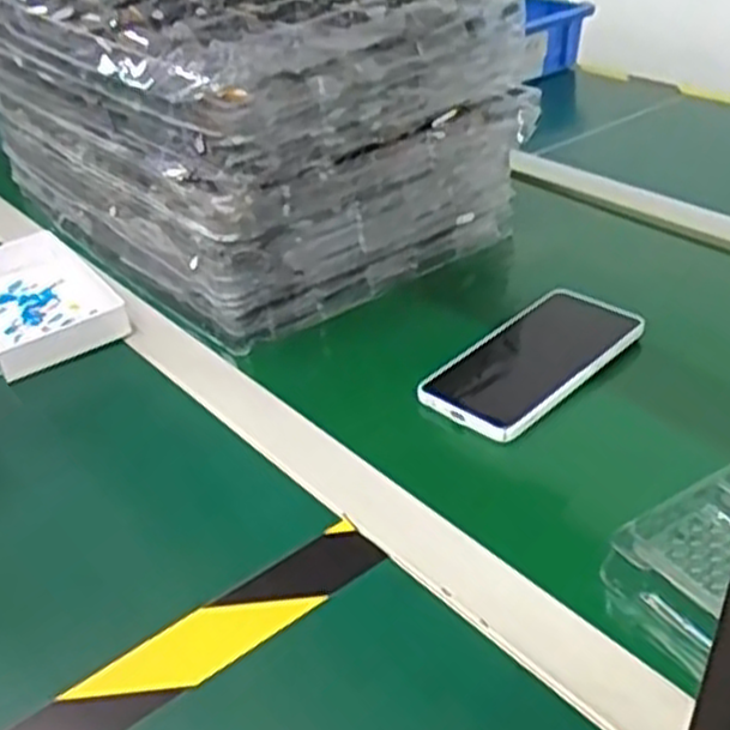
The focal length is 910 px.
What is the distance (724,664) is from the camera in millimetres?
198

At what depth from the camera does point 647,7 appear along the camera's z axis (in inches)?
77.08

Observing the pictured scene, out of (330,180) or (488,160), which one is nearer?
(330,180)

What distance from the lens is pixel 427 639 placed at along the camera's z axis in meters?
0.44

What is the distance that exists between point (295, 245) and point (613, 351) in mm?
244

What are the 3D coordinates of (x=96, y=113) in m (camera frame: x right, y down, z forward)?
(-0.223, -0.209, 0.758)

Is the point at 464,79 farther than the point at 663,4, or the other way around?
the point at 663,4

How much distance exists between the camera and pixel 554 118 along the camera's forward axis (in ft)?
4.20

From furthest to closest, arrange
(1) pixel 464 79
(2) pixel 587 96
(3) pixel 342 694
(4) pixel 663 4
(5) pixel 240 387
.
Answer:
1. (4) pixel 663 4
2. (2) pixel 587 96
3. (1) pixel 464 79
4. (5) pixel 240 387
5. (3) pixel 342 694

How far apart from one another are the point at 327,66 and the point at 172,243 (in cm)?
17.8

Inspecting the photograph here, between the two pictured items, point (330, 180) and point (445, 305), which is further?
point (445, 305)

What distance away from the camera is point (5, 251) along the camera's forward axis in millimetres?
793

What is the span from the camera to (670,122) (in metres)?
1.02

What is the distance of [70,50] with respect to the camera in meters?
0.77

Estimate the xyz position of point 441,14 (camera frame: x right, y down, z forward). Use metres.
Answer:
(0.060, -0.276, 0.719)

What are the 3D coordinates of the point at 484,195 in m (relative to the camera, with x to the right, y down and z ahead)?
(0.105, -0.148, 0.795)

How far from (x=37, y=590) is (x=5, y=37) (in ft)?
1.77

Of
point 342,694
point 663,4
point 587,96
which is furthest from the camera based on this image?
point 663,4

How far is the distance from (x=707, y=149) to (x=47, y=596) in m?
0.78

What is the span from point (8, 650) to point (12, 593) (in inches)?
2.08

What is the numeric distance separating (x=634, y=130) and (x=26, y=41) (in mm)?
643

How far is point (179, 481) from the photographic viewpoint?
0.70 metres

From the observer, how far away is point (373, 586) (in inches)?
18.36
